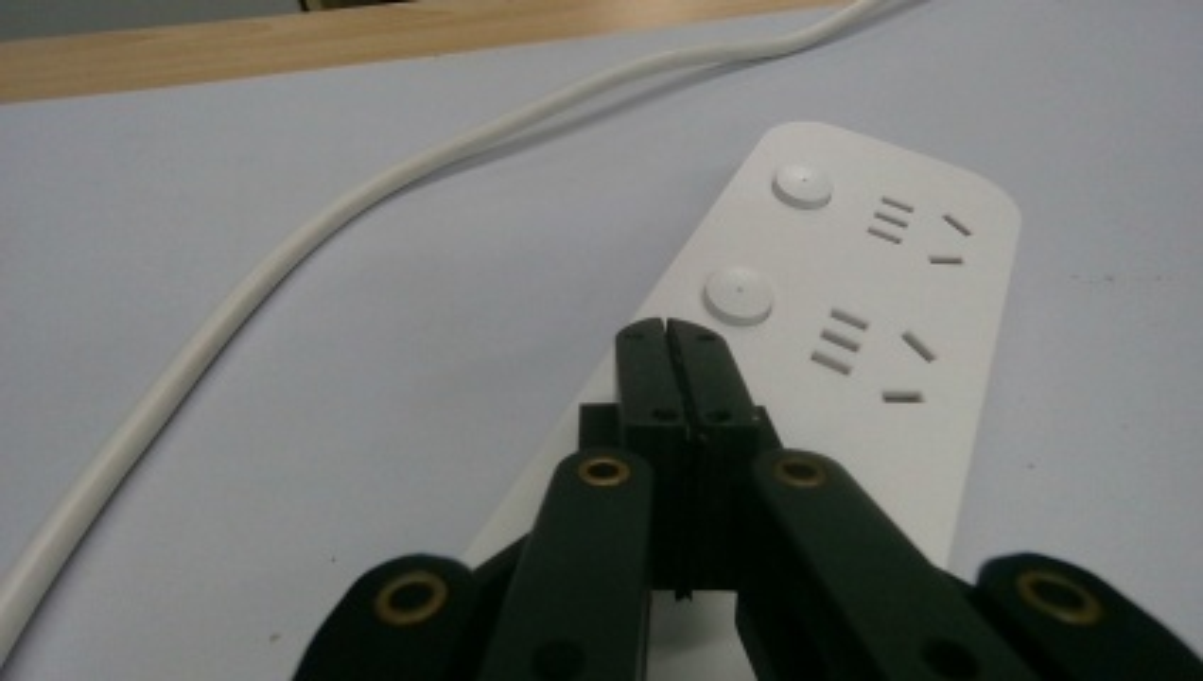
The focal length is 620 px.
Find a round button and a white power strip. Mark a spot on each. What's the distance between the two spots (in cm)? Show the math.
Round button: pixel (736, 293), depth: about 12.8 cm
White power strip: pixel (841, 268), depth: about 13.6 cm
Gap across the image: about 2.6 cm
Depth gap = 13.6 - 12.8 = 0.8 cm
Total distance = sqrt(gap across the image^2 + depth gap^2) = sqrt(2.6^2 + 0.8^2) = 2.7 cm
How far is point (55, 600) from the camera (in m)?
0.12
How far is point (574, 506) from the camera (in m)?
0.07
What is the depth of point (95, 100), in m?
0.22
